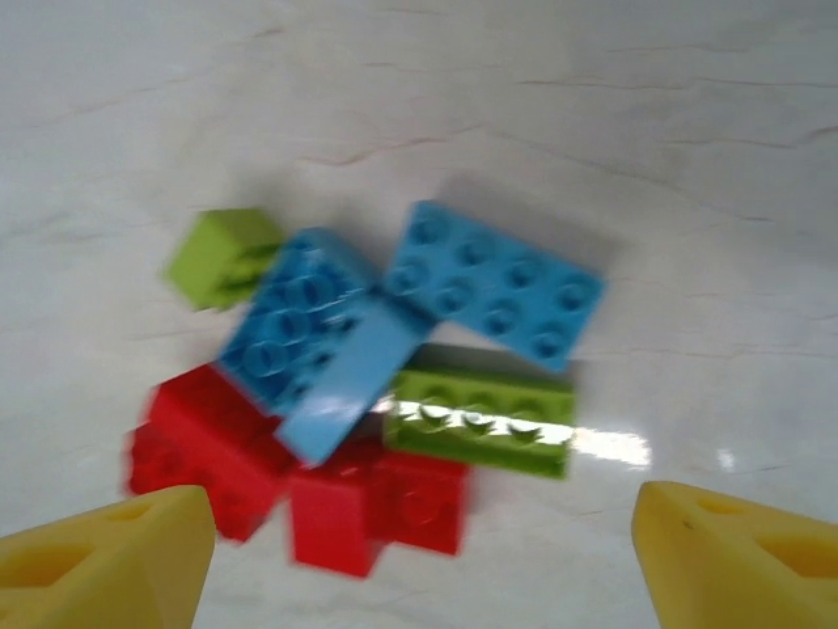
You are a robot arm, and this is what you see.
**Question:** Swiping on a touchscreen showing this image from the green brick at (216, 269) straight over to the small light blue brick at (390, 333), would the swipe go left or right?
(A) left
(B) right
**Answer:** B

**Question:** Would you agree or disagree with calling it a mistake to say the green brick at (216, 269) is right of the gripper from the camera's view?
(A) agree
(B) disagree
**Answer:** A

